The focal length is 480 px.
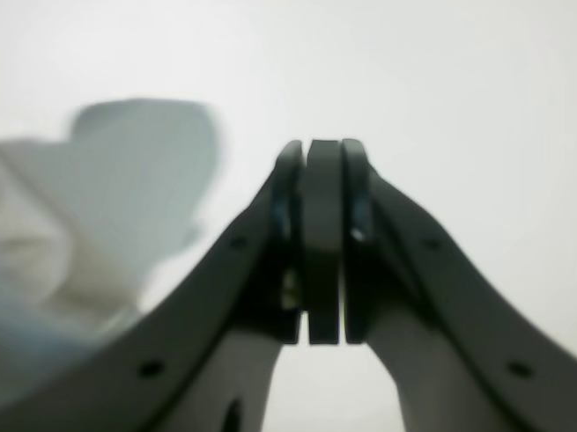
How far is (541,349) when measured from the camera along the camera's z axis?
0.195 feet

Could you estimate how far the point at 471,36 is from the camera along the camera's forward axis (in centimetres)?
17.4

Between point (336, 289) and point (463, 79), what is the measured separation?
123 mm

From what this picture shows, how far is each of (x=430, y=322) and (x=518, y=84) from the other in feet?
0.57

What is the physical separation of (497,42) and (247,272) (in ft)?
0.52

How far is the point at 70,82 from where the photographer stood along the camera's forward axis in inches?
4.39

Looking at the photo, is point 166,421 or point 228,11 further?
point 228,11

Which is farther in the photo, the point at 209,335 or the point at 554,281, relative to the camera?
the point at 554,281

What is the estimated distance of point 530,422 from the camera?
48mm

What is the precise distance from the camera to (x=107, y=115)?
4.64 inches

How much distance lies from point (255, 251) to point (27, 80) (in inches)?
2.47

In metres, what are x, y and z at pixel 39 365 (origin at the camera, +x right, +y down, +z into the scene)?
(-0.062, 0.038, 0.134)

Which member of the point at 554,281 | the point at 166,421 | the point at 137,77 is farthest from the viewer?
the point at 554,281

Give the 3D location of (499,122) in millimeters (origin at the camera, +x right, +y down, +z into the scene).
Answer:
(94, -42, 203)

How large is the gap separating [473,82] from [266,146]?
0.10 meters

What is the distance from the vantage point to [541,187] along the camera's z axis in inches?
9.83

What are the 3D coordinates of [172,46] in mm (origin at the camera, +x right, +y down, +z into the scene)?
(-27, -41, 120)

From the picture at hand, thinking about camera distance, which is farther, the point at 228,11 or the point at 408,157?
the point at 408,157

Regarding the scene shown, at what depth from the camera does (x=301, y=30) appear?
5.33 inches

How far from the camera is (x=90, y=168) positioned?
12.1cm

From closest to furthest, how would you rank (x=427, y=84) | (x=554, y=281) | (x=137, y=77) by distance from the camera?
(x=137, y=77), (x=427, y=84), (x=554, y=281)

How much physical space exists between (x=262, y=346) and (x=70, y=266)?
2.50 inches

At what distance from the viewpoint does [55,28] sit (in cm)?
10.6
